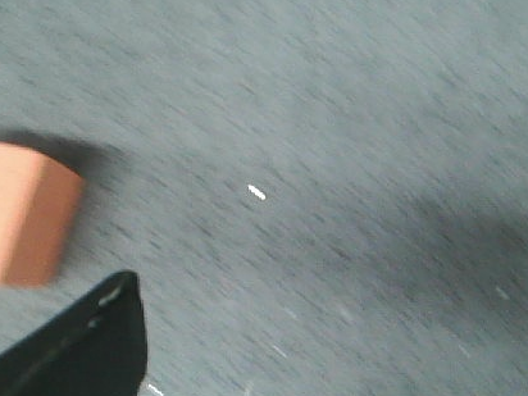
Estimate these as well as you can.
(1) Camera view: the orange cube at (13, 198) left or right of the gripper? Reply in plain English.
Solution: Relative to my fingers, the orange cube at (13, 198) is on my left.
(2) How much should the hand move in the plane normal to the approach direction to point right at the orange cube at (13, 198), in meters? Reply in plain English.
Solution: The alignment correction needed for the orange cube at (13, 198) in the end effector's frame is 0.148 meters left and 0.046 meters down.
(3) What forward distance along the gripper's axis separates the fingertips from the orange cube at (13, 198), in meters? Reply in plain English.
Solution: The orange cube at (13, 198) lies ahead of the gripper tips, along the gripper axis, by 0.145 meters.
